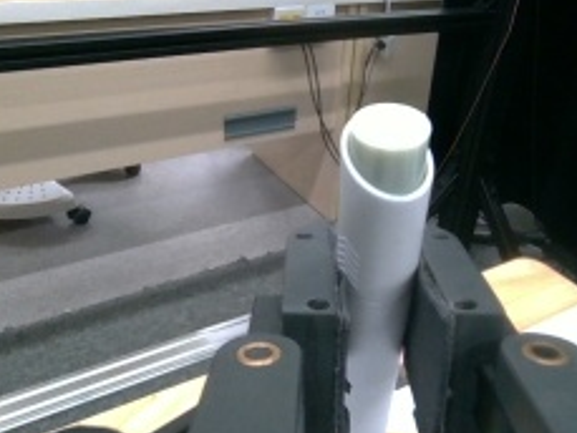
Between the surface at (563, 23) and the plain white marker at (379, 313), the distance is 1.45 m.
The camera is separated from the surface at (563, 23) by 1.30 m.
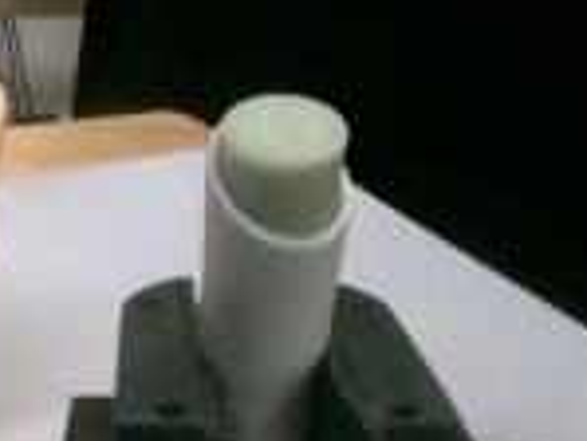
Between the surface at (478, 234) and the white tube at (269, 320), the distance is 1.36 m.
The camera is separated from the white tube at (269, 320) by 0.09 m.
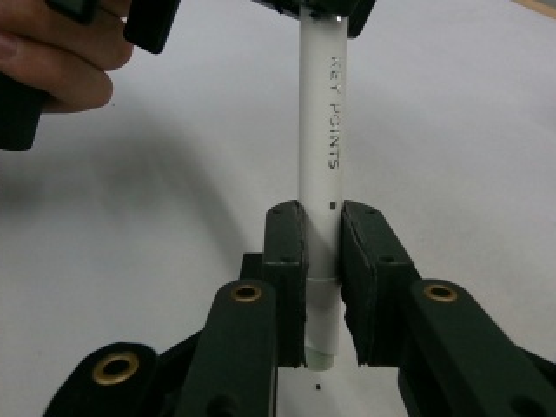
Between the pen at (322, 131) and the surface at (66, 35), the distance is 0.12 m.
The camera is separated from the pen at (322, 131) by 0.08 m.
